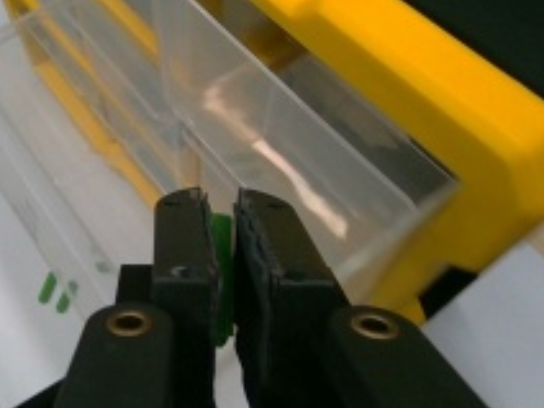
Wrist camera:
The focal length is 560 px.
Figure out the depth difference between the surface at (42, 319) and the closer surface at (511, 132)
28.1 centimeters
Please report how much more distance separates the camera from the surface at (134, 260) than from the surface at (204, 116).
21.8 centimeters
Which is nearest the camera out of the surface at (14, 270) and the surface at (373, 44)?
the surface at (373, 44)
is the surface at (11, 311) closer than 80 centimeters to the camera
yep
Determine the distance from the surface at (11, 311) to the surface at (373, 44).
37.1 centimeters
